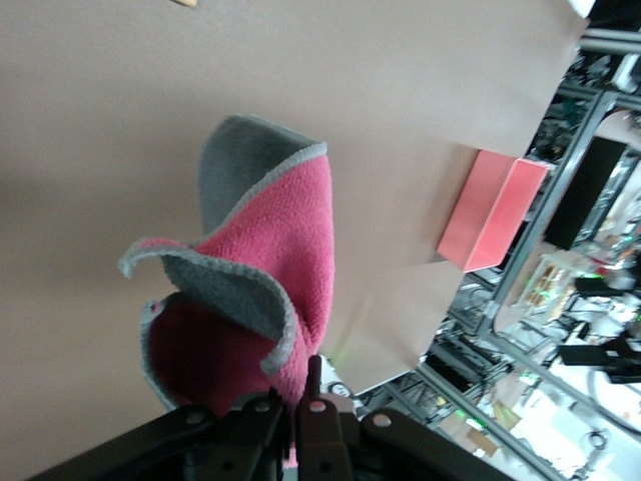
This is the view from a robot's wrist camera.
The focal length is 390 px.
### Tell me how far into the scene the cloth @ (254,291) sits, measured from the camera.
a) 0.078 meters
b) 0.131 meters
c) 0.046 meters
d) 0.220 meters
b) 0.131 meters

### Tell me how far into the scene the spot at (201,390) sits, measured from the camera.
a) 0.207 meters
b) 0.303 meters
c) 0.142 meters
c) 0.142 meters

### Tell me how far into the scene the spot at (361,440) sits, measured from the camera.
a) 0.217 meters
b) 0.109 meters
b) 0.109 meters

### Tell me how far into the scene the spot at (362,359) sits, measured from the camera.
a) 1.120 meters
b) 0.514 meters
a) 1.120 meters

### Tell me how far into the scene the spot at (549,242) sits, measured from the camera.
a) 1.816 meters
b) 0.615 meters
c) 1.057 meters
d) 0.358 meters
a) 1.816 meters

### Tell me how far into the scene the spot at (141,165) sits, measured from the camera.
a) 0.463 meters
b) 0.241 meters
a) 0.463 meters

